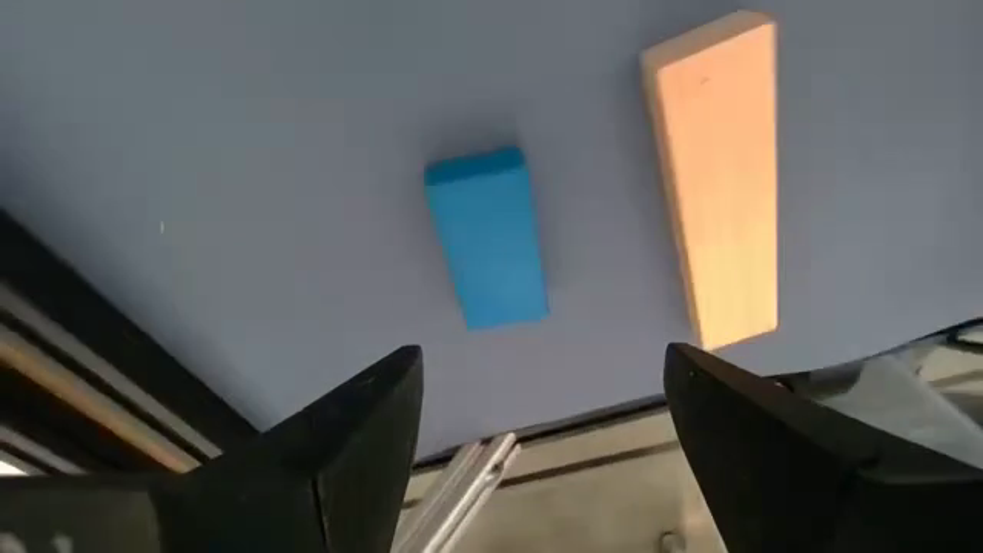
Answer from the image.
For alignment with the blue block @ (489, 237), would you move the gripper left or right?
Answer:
Left.
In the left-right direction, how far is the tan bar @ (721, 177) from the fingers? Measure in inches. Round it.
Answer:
Right 2 in.
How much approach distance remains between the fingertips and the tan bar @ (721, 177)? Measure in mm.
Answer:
Approx. 46 mm.
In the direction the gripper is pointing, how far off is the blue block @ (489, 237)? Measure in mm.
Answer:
Approx. 45 mm.
